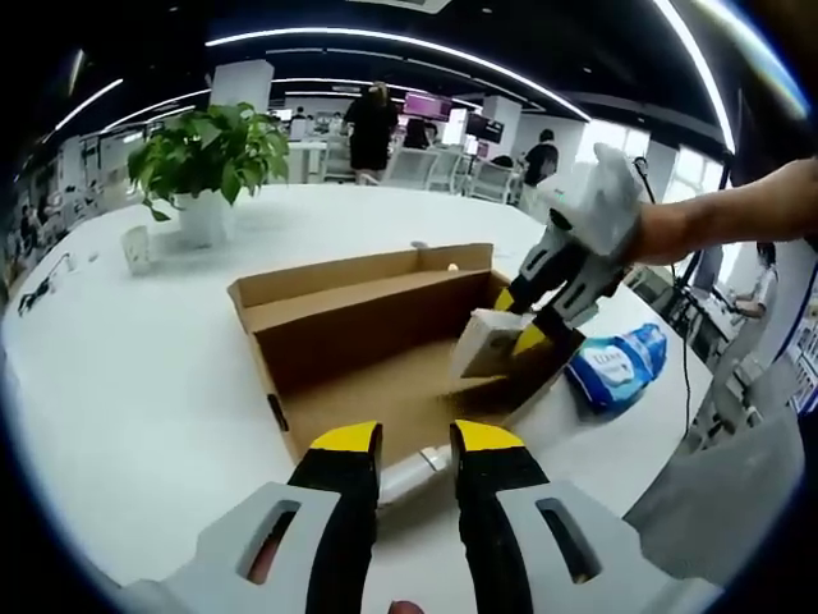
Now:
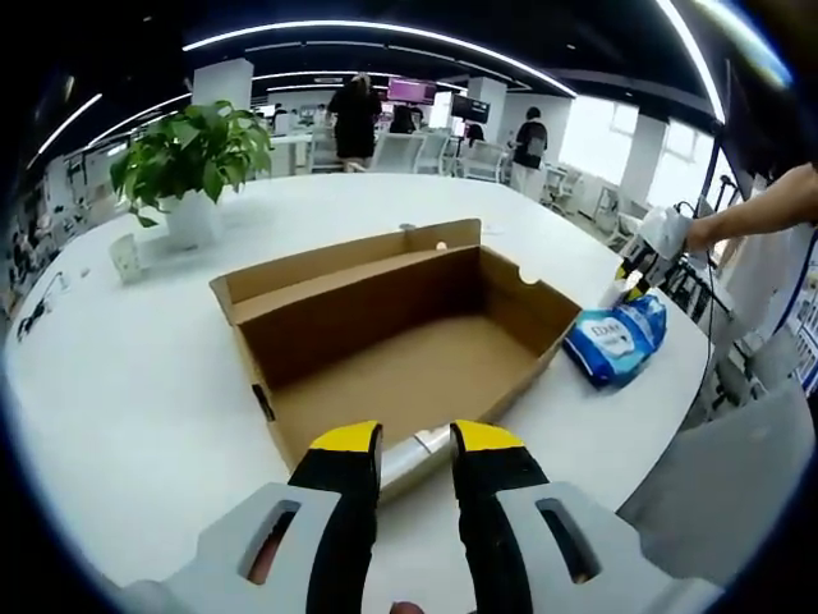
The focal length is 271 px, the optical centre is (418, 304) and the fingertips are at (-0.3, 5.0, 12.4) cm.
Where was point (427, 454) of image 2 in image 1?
[433, 471]
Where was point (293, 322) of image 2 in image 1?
[307, 332]
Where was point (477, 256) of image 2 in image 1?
[487, 280]
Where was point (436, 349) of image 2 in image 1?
[445, 368]
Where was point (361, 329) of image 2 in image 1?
[372, 344]
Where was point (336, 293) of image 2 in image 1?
[351, 309]
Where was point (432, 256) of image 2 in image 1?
[445, 278]
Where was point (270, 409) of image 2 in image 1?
[284, 420]
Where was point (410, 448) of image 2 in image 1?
[416, 463]
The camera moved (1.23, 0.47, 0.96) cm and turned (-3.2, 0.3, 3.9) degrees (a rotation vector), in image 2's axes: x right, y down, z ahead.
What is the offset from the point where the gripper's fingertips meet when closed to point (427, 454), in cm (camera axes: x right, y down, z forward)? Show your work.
Match in image 1: (433, 471)
Lens distortion: too large to triangulate
Depth ≈ 17.7 cm
Right of the camera ≈ 0.7 cm
Down from the camera ≈ 11.0 cm
From the fingertips = (right, down, depth) - fingertips = (0.7, 11.0, 17.7) - (-0.3, 5.0, 12.4) = (1.0, 6.0, 5.3) cm
Between the fingers? no
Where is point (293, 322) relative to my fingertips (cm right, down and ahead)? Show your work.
Match in image 1: (307, 332)
Lens distortion: too large to triangulate
Depth ≈ 21.0 cm
Right of the camera ≈ -10.5 cm
Down from the camera ≈ 1.5 cm
From the fingertips = (right, down, depth) - fingertips = (-10.5, 1.5, 21.0) - (-0.3, 5.0, 12.4) = (-10.2, -3.5, 8.6) cm
Between the fingers? no
